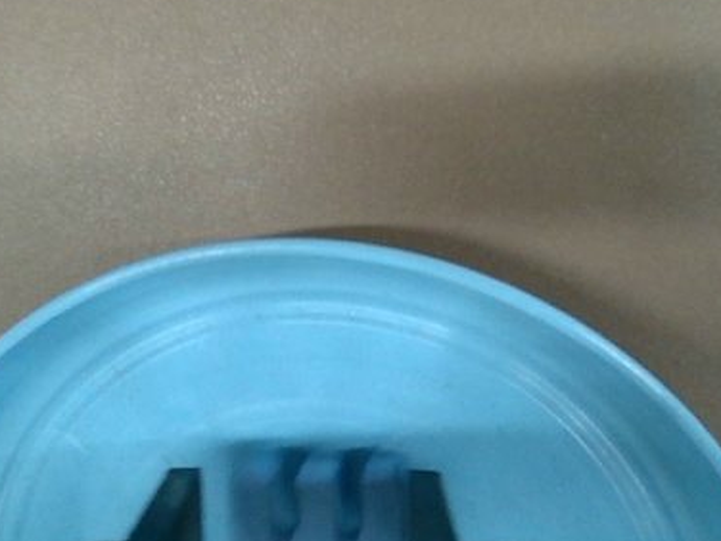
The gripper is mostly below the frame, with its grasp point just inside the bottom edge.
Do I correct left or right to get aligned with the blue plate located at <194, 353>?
Left
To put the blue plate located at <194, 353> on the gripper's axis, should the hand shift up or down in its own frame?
Up
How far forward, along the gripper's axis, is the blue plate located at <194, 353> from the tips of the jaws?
5 mm
